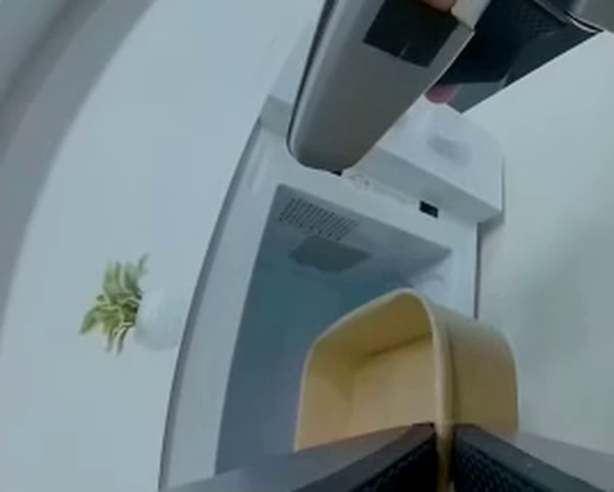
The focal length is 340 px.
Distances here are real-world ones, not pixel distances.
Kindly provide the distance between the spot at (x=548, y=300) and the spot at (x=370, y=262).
Roughly 19.8 cm in a straight line.
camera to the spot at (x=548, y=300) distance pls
I'd estimate 23.5 cm.
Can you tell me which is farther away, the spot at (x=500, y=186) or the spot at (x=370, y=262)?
The more distant is the spot at (x=370, y=262).
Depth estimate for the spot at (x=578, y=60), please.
Looks like 27.0 cm.
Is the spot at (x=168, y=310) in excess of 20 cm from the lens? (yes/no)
yes
